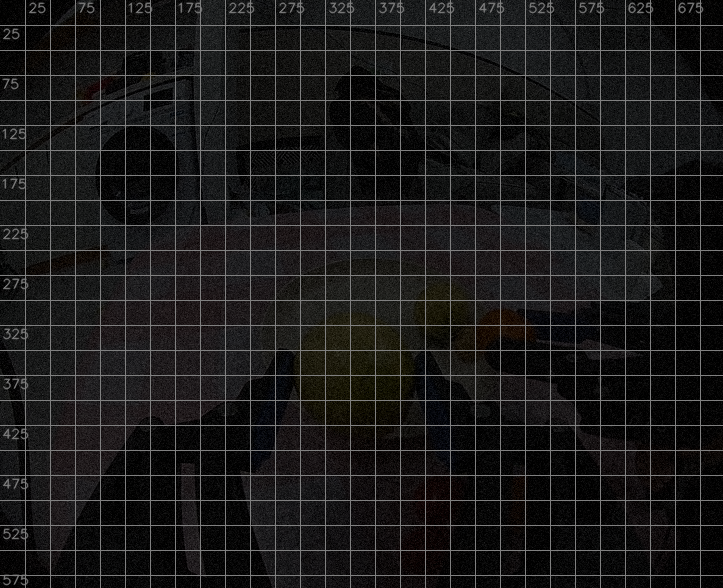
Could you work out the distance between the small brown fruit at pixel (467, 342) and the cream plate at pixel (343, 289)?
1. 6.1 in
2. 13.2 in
1.
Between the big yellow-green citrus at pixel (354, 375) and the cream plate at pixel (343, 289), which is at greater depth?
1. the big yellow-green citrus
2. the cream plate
2.
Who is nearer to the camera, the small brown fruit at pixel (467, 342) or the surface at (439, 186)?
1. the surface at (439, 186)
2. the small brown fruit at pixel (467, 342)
2.
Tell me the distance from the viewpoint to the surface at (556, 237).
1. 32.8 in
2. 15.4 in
1.
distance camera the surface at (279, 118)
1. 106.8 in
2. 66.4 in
2.
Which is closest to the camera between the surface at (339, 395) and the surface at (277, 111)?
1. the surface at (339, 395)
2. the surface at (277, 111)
1.
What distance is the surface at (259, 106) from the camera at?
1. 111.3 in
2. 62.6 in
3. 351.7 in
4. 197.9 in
2.
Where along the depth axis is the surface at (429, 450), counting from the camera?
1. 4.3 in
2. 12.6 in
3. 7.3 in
3.
